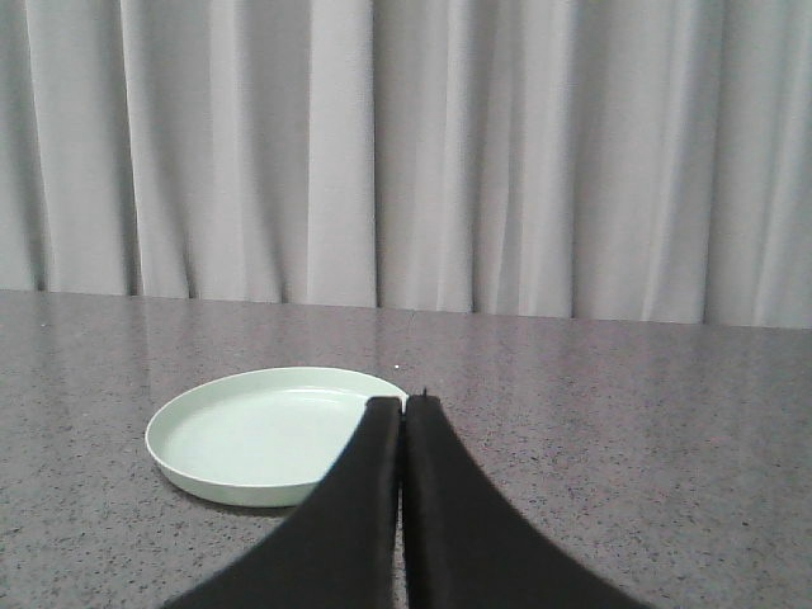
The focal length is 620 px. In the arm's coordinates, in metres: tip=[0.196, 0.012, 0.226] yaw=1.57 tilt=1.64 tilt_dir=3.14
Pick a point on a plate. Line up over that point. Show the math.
Plate: pixel (249, 438)
Where the gripper would land: below the image
Error right in the image ≈ -0.103 m
Error up in the image ≈ 0.286 m
Image right, in the arm's axes = (cos(yaw), sin(yaw)) = (cos(1.57), sin(1.57)) = (0.001, 1.000)
Image up, in the arm's axes = (-sin(yaw), cos(yaw)) = (-1.000, 0.001)
Move = error right × image right + error up × image up = -0.103 × (0.001, 1.000) + 0.286 × (-1.000, 0.001) = (-0.286, -0.103) m
Target = tip + move = (0.196, 0.012) + (-0.286, -0.103) = (-0.090, -0.091) m
Length of the move = √((-0.286)² + (-0.103)²) = 0.304 m
Lined up already (within 0.02 m)? 0.304 ≥ 0.02, so no
